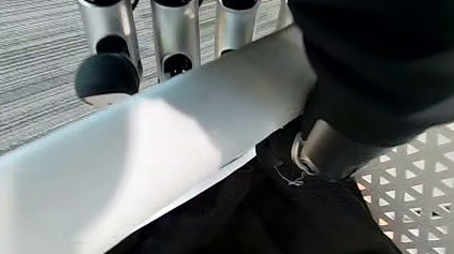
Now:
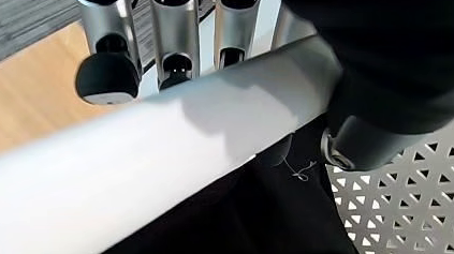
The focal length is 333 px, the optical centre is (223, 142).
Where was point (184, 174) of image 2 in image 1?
moved
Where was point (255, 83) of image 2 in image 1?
moved
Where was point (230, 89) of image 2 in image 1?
moved
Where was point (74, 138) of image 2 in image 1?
moved
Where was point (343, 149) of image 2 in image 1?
on the gripper
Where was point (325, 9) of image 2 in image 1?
on the gripper
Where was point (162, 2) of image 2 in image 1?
on the gripper
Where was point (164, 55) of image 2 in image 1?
on the gripper
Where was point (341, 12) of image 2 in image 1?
on the gripper
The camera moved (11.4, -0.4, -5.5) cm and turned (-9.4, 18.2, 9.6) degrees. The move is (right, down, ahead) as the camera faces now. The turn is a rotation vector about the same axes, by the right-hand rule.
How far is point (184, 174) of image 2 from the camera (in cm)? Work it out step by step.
Same point in image 1: it moved, so can't triangulate
Depth by eye ~ 9.0 cm
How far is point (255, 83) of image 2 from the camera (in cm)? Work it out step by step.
Same point in image 1: it moved, so can't triangulate
Depth by eye ~ 9.7 cm
